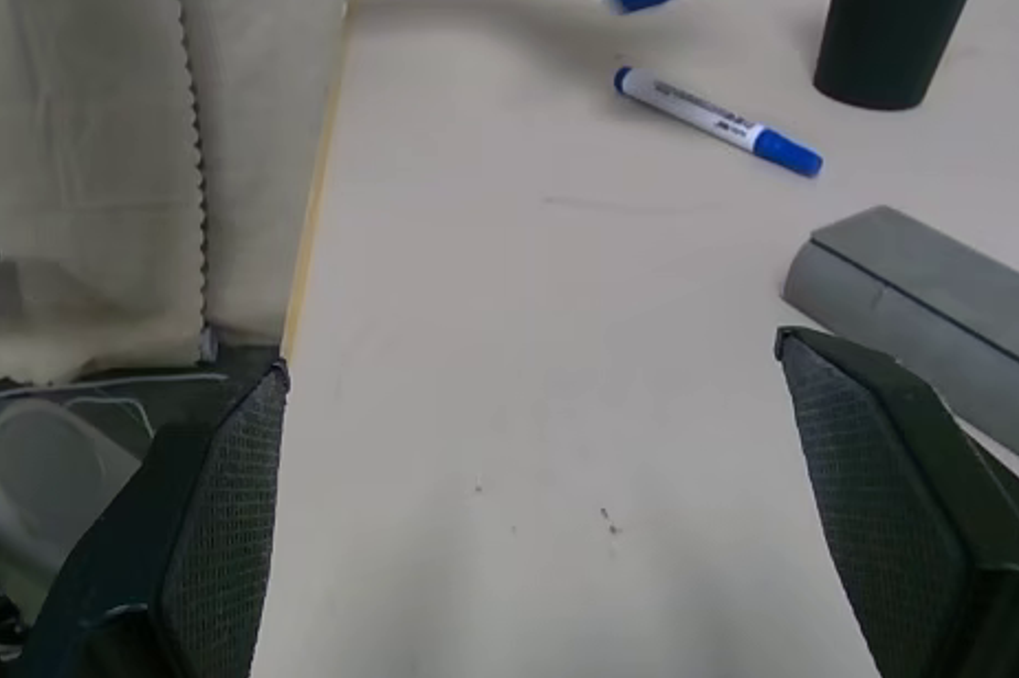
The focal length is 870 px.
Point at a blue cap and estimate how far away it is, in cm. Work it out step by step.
Position in the image: (773, 146)
Edges: (757, 139), (820, 170)
Apparent size = sqrt((820 - 757)**2 + (170 - 139)**2) = 70 px
Actual size ~ 3.3 cm
Distance from the camera = focal length * actual size / apparent size = 870 * 3.3 / 70 = 41.0 cm
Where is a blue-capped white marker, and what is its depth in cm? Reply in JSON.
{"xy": [637, 84], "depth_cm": 45.9}
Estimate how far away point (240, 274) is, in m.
1.38
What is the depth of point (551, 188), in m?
0.38
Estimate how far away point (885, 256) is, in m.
0.30
